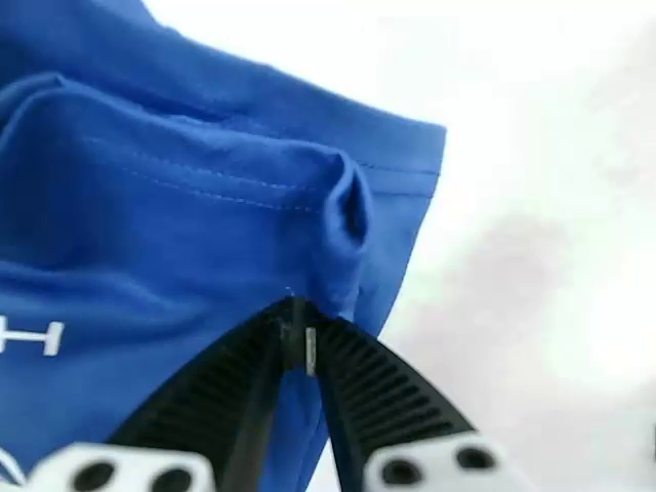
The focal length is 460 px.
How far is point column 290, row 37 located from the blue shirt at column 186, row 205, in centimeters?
approximately 5.7 centimeters

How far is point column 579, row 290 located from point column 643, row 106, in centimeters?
approximately 6.2 centimeters

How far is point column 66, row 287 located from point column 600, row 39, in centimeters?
approximately 17.2 centimeters

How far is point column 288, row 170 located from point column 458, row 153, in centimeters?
approximately 5.3 centimeters

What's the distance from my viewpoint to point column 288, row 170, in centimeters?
approximately 13.4 centimeters

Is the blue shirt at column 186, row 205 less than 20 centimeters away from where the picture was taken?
yes

